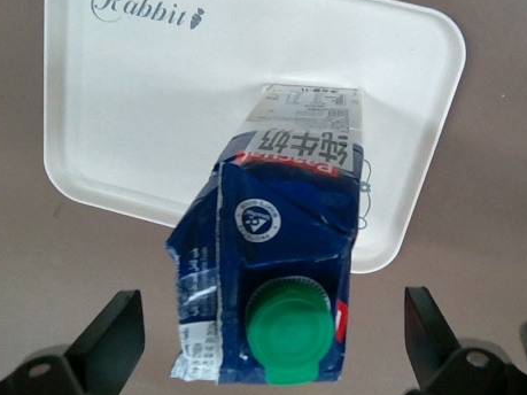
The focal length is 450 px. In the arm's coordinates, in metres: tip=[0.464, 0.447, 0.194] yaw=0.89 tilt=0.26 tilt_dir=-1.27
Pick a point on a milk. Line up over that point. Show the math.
Milk: at (279, 248)
Where the gripper would land: (274, 295)
Offset right in the picture ~ 0.003 m
Offset up in the picture ~ 0.020 m
Picture right, in the arm's axes = (cos(yaw), sin(yaw)) = (cos(0.89), sin(0.89)) = (0.629, 0.777)
Picture up, in the arm's axes = (-sin(yaw), cos(yaw)) = (-0.777, 0.629)
Move = offset right * picture right + offset up * picture up = 0.003 * (0.629, 0.777) + 0.020 * (-0.777, 0.629) = (-0.014, 0.015) m
Target = tip + move = (0.464, 0.447) + (-0.014, 0.015) = (0.450, 0.462) m
Distance to move = sqrt((-0.014)**2 + 0.015**2) = 0.021 m
Lined up already (within 0.02 m)? 0.021 >= 0.02, so no
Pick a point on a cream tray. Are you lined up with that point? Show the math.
Cream tray: at (140, 109)
Where the gripper would land: (274, 295)
Offset right in the picture ~ -0.149 m
Offset up in the picture ~ 0.012 m
Picture right, in the arm's axes = (cos(yaw), sin(yaw)) = (cos(0.89), sin(0.89)) = (0.629, 0.777)
Picture up, in the arm's axes = (-sin(yaw), cos(yaw)) = (-0.777, 0.629)
Move = offset right * picture right + offset up * picture up = -0.149 * (0.629, 0.777) + 0.012 * (-0.777, 0.629) = (-0.103, -0.108) m
Target = tip + move = (0.464, 0.447) + (-0.103, -0.108) = (0.361, 0.339) m
Distance to move = sqrt((-0.103)**2 + (-0.108)**2) = 0.149 m
Lined up (within 0.02 m)? 0.149 >= 0.02, so no
